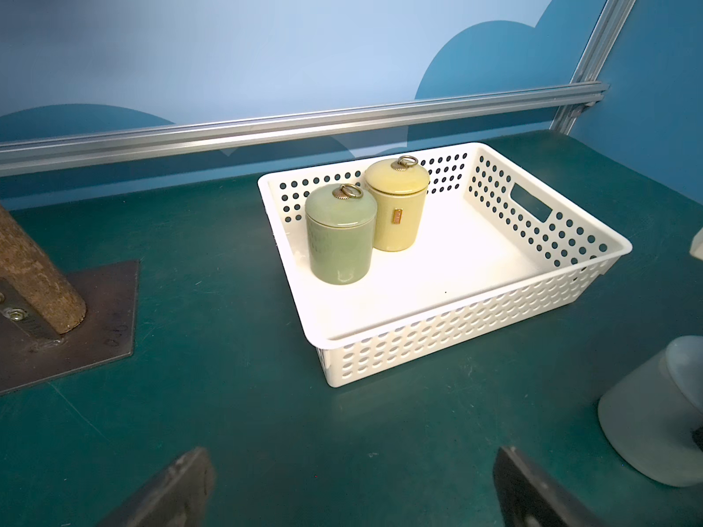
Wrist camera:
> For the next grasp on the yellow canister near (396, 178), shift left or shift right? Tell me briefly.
Right.
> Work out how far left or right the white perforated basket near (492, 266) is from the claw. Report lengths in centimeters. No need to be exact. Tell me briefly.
Looks like 18cm to the right.
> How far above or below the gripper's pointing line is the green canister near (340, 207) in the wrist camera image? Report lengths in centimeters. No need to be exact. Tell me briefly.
Should be 2cm up.
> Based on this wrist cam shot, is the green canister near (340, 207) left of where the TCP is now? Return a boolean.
True
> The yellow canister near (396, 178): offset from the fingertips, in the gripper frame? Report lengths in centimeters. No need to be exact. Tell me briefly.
It's 5cm to the right, 4cm up and 30cm forward.
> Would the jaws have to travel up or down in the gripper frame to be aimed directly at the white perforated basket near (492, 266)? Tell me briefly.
The gripper should go down.
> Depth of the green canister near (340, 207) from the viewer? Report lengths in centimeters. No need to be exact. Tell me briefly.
Close to 31cm.
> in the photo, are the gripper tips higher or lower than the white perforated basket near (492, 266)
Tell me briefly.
The gripper tips are lower in the photo.
